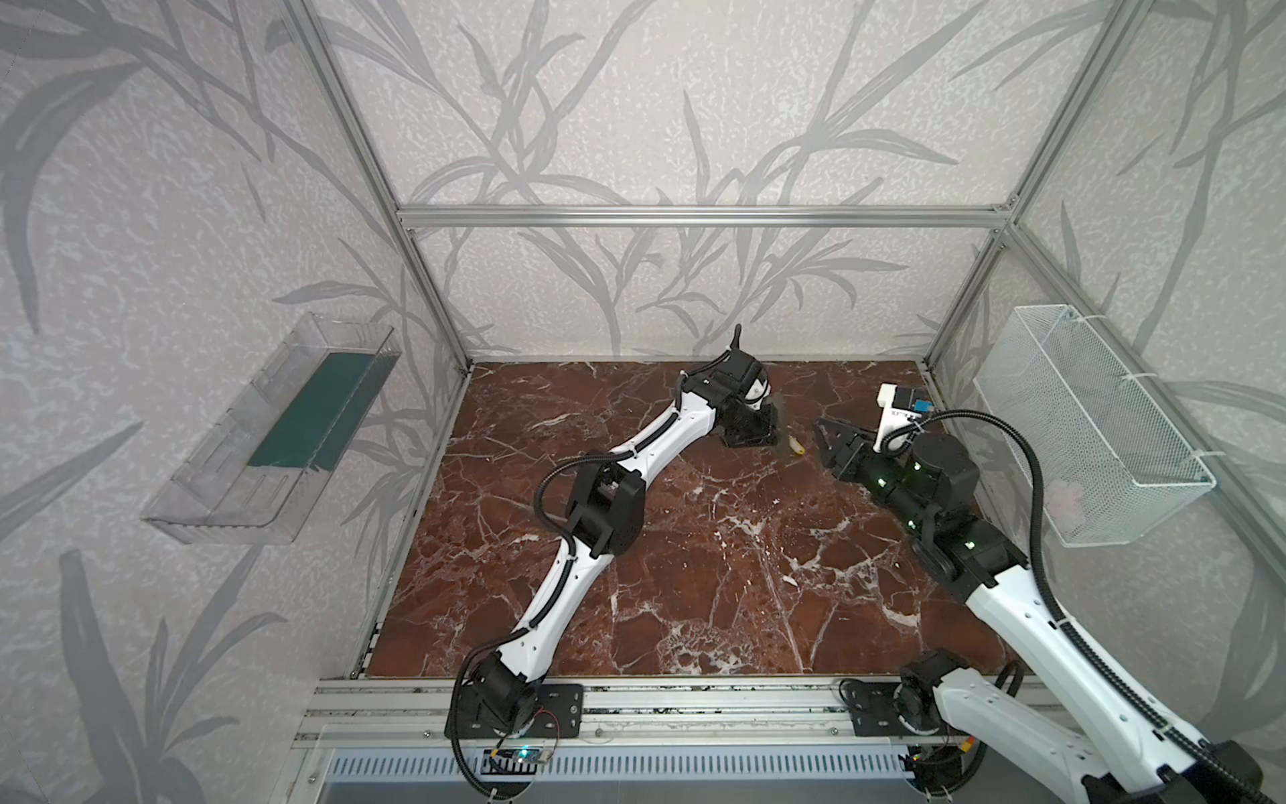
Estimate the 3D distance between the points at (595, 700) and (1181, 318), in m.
1.008
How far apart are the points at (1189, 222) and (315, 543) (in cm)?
135.3
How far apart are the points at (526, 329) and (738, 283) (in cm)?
52.4
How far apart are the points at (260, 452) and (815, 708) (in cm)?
88.4
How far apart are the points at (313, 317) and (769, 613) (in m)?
0.882
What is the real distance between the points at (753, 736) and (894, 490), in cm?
44.7
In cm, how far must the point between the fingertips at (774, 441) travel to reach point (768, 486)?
10.1
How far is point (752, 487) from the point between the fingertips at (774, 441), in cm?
11.0
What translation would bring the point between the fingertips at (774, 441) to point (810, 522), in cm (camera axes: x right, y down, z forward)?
6.8, 15.6, -1.3
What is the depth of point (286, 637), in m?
0.722
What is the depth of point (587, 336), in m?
1.226
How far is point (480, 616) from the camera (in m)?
0.864
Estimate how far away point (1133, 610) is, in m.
0.743
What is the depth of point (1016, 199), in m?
0.936
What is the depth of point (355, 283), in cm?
87.7
